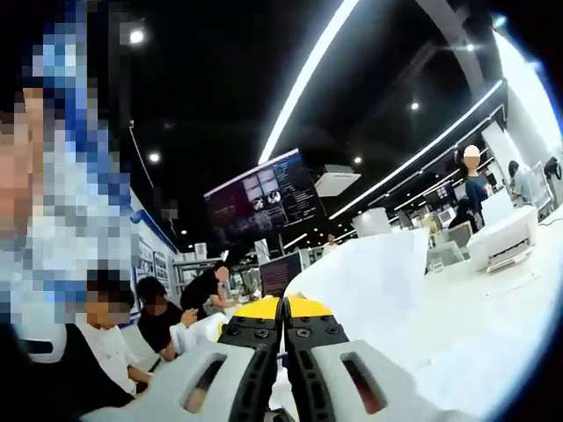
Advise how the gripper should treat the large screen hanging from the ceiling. Leave it alone and avoid touching it.
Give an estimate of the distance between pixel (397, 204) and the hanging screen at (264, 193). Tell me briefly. The distance is about 629 centimeters.
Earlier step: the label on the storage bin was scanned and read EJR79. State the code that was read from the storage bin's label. EJR79
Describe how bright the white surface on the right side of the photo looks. It is overexposed, so much of its detail is washed out.
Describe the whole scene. A wide-angle view shows a busy indoor workspace with a dark ceiling and long strip lights. Several people are sitting or standing around, and a large screen hangs overhead. A gripper with yellow parts is at the bottom centre, in front of a bright white surface.
